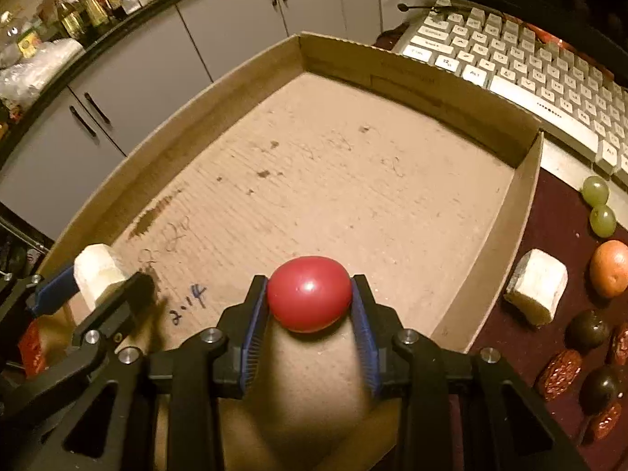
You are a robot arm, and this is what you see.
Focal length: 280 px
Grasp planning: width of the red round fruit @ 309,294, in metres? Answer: Probably around 0.033 m.
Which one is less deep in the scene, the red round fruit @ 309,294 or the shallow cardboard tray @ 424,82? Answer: The red round fruit sits closer.
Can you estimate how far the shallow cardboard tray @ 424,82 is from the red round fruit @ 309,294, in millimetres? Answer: It's about 153 mm.
